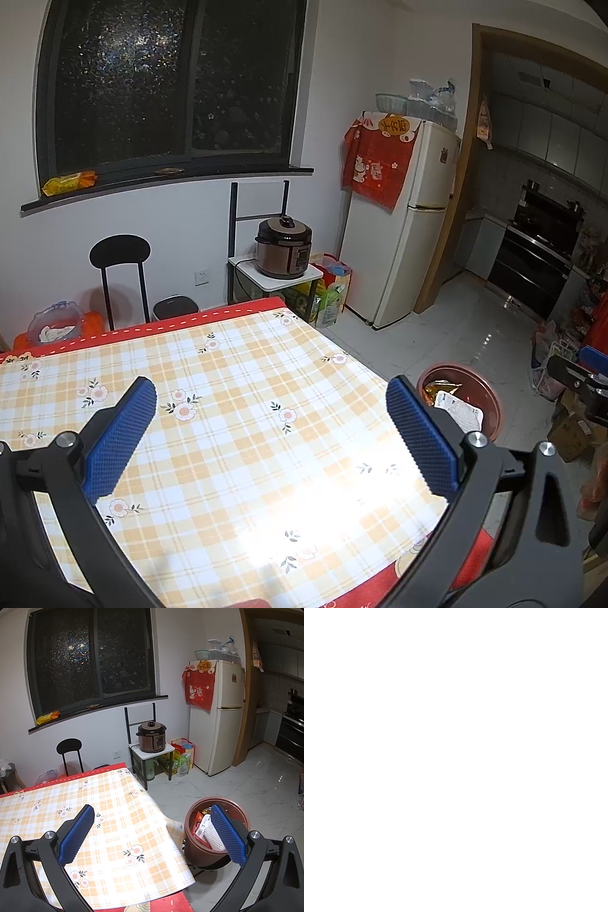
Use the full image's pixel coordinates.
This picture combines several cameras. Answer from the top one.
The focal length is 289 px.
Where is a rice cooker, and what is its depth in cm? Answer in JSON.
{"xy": [284, 248], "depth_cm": 134.5}
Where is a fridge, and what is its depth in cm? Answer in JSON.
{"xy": [412, 225], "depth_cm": 145.2}
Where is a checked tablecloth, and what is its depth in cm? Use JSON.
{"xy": [225, 398], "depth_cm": 49.3}
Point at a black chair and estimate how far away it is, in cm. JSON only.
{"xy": [120, 252], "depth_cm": 97.7}
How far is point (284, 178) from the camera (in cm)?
157.4
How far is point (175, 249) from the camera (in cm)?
142.5
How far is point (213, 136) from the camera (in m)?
1.34
